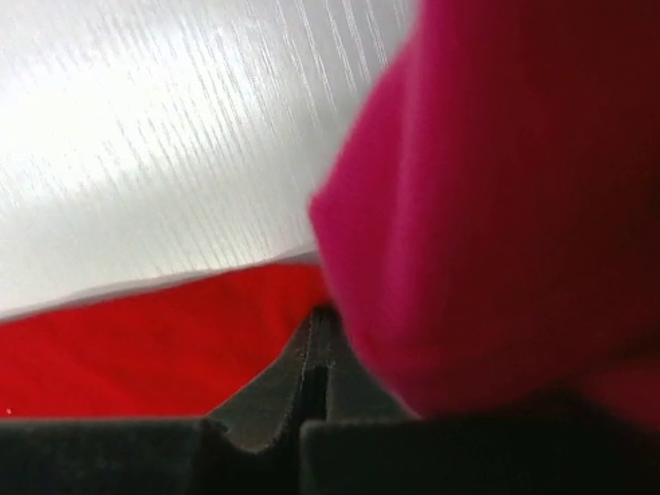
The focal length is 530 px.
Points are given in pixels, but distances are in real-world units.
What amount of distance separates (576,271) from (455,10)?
6.1 centimetres

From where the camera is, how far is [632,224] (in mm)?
111

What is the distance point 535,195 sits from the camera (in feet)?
0.37

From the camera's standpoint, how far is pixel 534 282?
11.2 cm

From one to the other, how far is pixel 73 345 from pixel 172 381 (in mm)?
32

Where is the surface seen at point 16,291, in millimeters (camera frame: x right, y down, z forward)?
(-93, 13, 157)

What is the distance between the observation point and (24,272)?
0.505 ft

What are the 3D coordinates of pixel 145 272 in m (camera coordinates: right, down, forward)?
(-0.052, 0.007, 0.151)

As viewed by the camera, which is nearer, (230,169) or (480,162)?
(480,162)

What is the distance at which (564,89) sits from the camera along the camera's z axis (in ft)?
0.36

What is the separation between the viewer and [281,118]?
0.13 meters

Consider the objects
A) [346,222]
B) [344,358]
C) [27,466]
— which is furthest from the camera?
[346,222]

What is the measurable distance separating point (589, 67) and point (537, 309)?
0.173ft

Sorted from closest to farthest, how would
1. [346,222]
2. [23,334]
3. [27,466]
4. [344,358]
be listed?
1. [27,466]
2. [344,358]
3. [346,222]
4. [23,334]

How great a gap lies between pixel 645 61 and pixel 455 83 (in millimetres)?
40

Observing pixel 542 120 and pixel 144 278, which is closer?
pixel 542 120

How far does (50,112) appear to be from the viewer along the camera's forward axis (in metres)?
0.13

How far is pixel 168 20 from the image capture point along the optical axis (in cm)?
12.2

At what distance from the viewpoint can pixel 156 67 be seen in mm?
127

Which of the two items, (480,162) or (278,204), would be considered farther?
(278,204)

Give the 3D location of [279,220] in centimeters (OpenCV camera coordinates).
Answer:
(-1.3, -0.7, 14.1)

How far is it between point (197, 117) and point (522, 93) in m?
0.08
